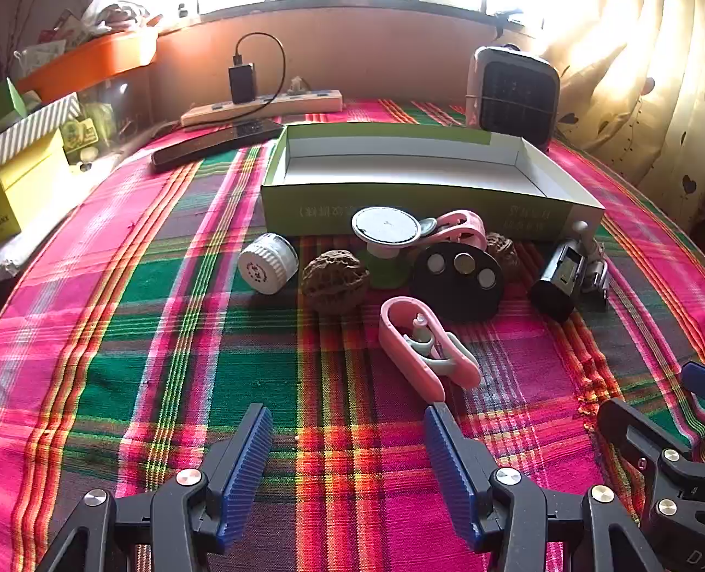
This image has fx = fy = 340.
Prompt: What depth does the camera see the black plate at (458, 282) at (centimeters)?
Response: 15.8 centimeters

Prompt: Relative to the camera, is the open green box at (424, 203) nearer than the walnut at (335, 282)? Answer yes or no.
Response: No

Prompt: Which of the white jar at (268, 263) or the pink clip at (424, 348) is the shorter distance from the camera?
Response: The pink clip

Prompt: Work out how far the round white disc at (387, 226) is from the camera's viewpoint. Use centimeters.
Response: 16.2 centimeters

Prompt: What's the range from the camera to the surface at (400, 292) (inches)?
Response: 6.8 inches

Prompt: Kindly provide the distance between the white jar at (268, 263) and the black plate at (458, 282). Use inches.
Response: 3.6 inches

